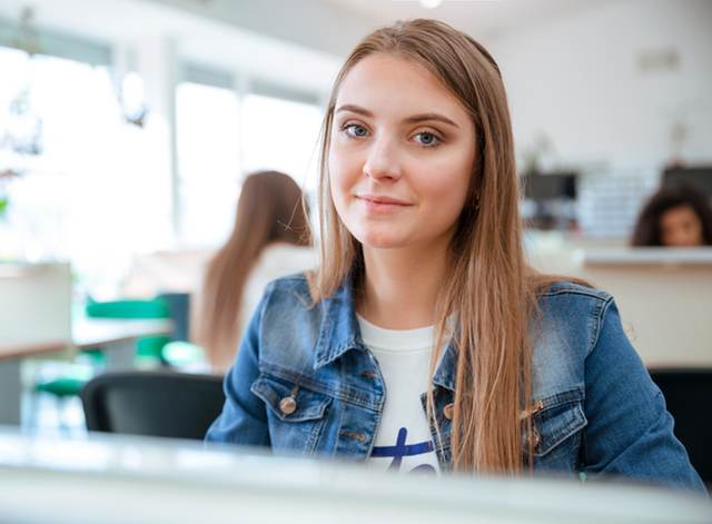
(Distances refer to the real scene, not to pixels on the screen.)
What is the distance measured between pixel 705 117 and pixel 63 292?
24.9 ft

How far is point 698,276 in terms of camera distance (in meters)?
2.28

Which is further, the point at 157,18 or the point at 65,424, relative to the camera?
the point at 157,18

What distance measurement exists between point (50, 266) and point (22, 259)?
0.17m

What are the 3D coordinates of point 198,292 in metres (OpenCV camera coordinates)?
(-0.54, 0.10, 2.55)

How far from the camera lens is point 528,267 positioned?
3.78 feet

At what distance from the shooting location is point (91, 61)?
20.8 ft

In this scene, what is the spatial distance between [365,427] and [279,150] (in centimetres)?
749

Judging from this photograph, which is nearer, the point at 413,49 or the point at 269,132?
the point at 413,49

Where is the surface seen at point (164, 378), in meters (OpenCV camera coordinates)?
(-0.36, 0.22, 1.37)

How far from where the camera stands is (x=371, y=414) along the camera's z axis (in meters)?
1.06

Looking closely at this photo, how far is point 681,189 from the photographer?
12.2 feet

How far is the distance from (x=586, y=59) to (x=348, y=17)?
304 centimetres

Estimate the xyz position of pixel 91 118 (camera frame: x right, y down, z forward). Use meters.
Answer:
(-2.22, -1.21, 6.21)

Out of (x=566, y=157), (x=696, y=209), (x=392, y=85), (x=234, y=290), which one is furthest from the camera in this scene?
(x=566, y=157)

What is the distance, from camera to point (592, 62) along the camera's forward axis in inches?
350

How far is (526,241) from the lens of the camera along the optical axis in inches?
54.1

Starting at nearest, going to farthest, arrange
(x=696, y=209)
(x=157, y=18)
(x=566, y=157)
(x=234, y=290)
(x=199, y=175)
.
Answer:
1. (x=234, y=290)
2. (x=696, y=209)
3. (x=157, y=18)
4. (x=199, y=175)
5. (x=566, y=157)

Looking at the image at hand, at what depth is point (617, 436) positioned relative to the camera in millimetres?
944

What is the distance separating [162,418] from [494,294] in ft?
2.35

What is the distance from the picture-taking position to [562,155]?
9031 millimetres

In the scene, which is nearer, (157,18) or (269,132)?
(157,18)

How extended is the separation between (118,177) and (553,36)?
5676 millimetres
